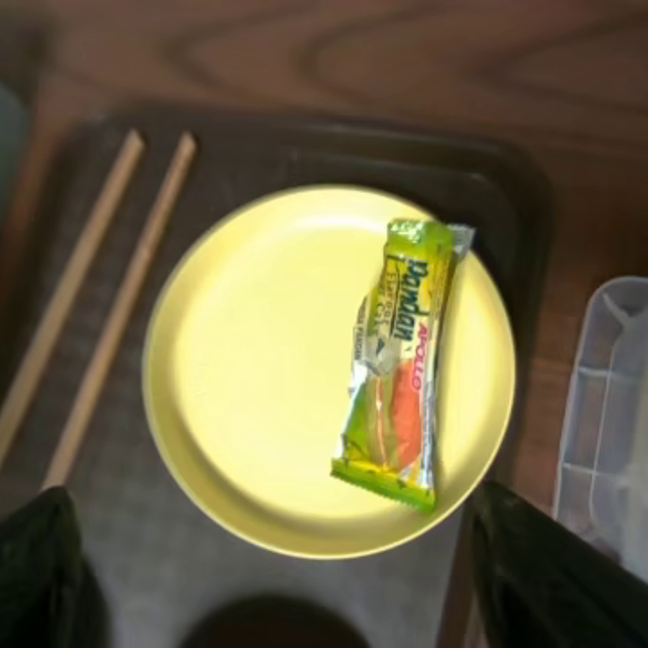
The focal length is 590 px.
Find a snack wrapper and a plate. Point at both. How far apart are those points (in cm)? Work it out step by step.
Snack wrapper: pixel (386, 456), depth ~ 27.4 cm
Plate: pixel (270, 281), depth ~ 32.0 cm
Offset in the image plane ~ 10.0 cm
Depth offset = 32.0 - 27.4 = 4.6 cm
Straight-line distance = sqrt(offset in the image plane**2 + depth offset**2) = sqrt(10.0**2 + 4.6**2) = 11.0 cm
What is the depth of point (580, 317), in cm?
27.6
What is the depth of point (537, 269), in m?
0.287
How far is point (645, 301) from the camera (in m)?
0.265
